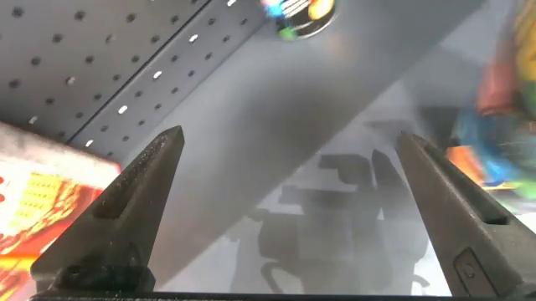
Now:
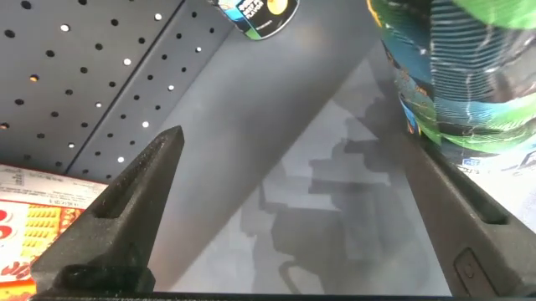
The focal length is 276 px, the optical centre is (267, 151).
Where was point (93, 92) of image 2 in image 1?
[113, 64]
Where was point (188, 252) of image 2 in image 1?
[192, 243]
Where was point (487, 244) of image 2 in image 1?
on the gripper
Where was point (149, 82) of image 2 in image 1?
[171, 64]
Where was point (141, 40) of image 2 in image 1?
[173, 20]
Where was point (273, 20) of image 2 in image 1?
[311, 23]
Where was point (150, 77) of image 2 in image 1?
[173, 59]
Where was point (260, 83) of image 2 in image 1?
[288, 83]
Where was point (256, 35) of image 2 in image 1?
[290, 35]
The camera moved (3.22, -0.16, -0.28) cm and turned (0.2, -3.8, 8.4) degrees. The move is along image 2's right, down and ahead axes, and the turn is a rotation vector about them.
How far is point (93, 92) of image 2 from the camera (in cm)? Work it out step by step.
Match in image 1: (113, 64)
Lens distortion: small
With the camera's turn undone = (113, 64) rotated by (-0.2, 3.8, -8.4) degrees = (126, 89)
Disparity in x = 126 - 93 = 33 px
Pixels from centre = 126 - 267 = -141 px
Depth = (focal length * move right - pixels from centre * move ahead) / disparity = (276 * 3.22 - (-141) * (-0.28)) / 33 = (888.72 - 39.48) / 33 = 849.24 / 33 = 25.7 cm
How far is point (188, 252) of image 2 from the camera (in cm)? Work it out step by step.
Match in image 1: (192, 243)
Lens distortion: small
With the camera's turn undone = (192, 243) rotated by (-0.2, 3.8, -8.4) degrees = (225, 251)
Disparity in x = 225 - 188 = 37 px
Pixels from centre = 225 - 267 = -42 px
Depth = (focal length * move right - pixels from centre * move ahead) / disparity = (276 * 3.22 - (-42) * (-0.28)) / 37 = (888.72 - 11.76) / 37 = 876.96 / 37 = 23.7 cm
